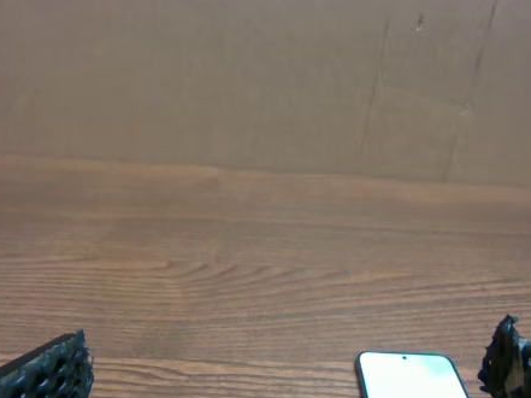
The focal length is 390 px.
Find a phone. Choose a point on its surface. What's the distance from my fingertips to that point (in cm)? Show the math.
Where the fingertips would meet: at (272, 356), depth: about 9.5 cm
Phone: at (413, 391), depth: about 28.1 cm
Forward = object depth - fingertip depth = 28.1 - 9.5 = 18.6 cm
Right of the fingertips: about 10.0 cm
Down from the fingertips: about 9.2 cm
Total distance = sqrt(forward^2 + right^2 + down^2) = sqrt(18.6^2 + 10.0^2 + 9.2^2) = 23.0 cm
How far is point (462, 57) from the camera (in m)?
0.552
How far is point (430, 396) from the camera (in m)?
0.278
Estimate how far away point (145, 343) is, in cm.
30.8
